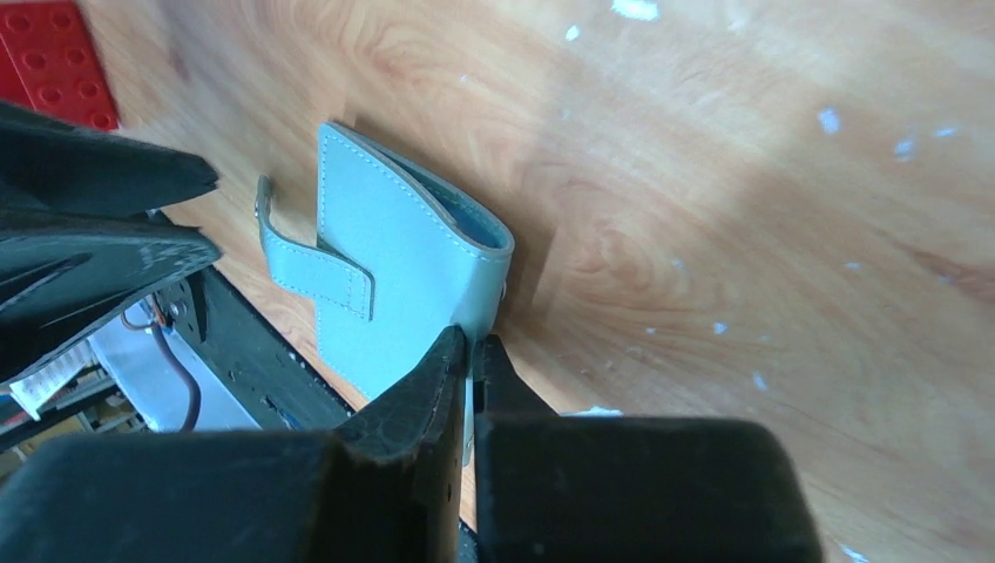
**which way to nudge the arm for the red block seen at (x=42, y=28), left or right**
Left.

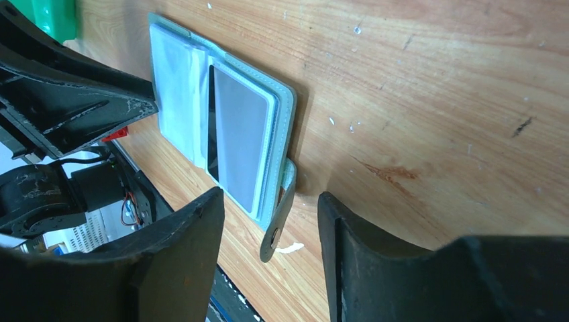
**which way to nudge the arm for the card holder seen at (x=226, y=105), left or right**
Left.

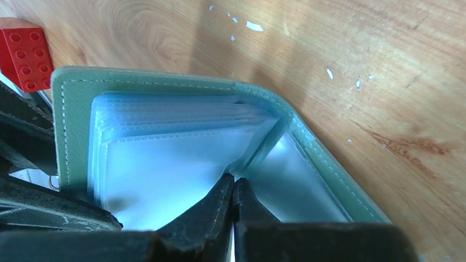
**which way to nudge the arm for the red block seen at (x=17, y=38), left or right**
Left.

